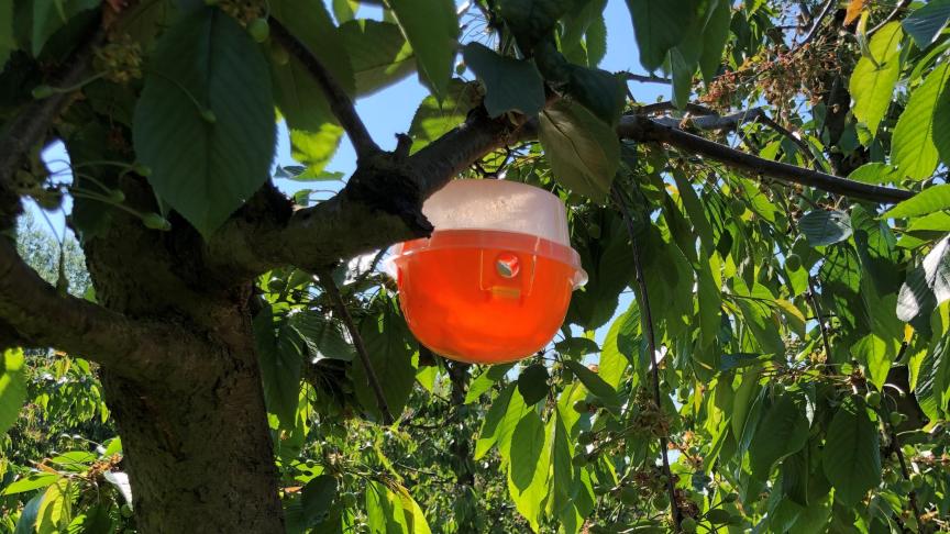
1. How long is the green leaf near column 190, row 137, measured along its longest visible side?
approx. 13.1 cm
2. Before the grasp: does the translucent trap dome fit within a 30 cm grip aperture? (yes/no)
yes
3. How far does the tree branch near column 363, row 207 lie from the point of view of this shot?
approx. 94.8 cm
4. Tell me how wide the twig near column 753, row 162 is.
approx. 1.5 cm
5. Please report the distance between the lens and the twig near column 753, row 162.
approx. 136.9 cm
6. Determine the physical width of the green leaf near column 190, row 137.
approx. 7.9 cm
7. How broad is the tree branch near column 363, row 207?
approx. 5.1 cm
